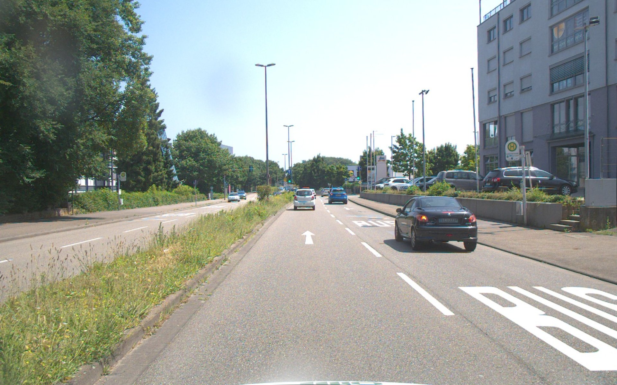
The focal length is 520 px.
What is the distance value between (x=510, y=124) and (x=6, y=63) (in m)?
40.5

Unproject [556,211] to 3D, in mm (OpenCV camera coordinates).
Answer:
(8441, 735, 18007)

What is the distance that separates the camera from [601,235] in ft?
49.2

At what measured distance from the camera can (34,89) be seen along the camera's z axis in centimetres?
2423

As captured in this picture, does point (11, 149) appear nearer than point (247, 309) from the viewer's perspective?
No

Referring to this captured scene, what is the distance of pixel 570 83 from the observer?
41.8m

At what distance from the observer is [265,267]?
33.6 ft

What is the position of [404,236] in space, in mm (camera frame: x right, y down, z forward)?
(2692, 1318, 15319)

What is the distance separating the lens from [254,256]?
39.1ft

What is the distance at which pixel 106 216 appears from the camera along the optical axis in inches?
1374

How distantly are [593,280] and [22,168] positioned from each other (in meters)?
26.4

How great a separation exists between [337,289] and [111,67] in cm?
2745

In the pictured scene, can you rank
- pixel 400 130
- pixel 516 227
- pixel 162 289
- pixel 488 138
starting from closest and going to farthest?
1. pixel 162 289
2. pixel 516 227
3. pixel 488 138
4. pixel 400 130

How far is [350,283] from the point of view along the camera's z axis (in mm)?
8631

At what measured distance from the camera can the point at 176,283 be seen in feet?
24.0

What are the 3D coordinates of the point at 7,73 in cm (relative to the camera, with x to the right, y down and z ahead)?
(-1382, -498, 2341)

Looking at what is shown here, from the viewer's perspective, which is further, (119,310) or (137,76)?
(137,76)

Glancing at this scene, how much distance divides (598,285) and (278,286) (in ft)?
17.2

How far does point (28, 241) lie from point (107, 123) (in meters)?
14.7

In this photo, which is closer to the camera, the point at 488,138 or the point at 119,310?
the point at 119,310

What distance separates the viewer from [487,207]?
78.8ft

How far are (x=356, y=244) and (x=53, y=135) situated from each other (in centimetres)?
2097

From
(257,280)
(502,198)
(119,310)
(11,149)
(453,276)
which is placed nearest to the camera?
(119,310)
